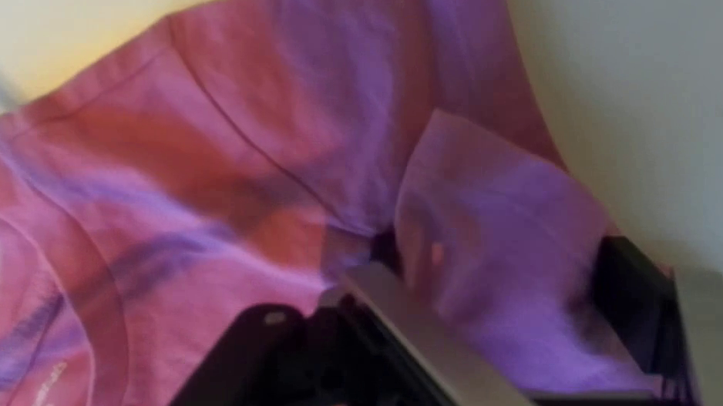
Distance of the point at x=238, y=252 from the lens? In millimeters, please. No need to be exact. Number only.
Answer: 164
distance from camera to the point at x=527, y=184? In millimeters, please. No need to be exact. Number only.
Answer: 152
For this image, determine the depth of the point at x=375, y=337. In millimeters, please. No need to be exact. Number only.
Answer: 107
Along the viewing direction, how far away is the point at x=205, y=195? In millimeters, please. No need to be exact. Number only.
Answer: 160
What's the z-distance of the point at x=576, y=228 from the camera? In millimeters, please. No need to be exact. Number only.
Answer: 153
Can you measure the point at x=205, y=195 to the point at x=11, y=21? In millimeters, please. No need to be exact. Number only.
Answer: 65
